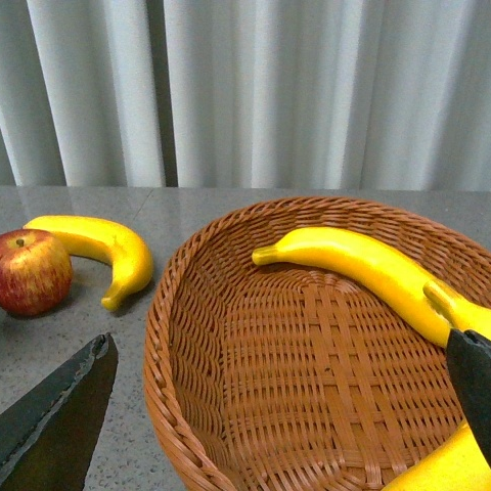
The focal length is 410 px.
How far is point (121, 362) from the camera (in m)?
0.306
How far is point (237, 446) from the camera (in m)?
0.237
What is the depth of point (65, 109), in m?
0.575
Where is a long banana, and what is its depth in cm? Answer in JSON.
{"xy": [422, 299], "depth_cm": 30.4}
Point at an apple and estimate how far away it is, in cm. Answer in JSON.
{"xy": [25, 265], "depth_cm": 32.8}
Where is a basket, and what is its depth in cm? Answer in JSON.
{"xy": [288, 381], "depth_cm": 27.9}
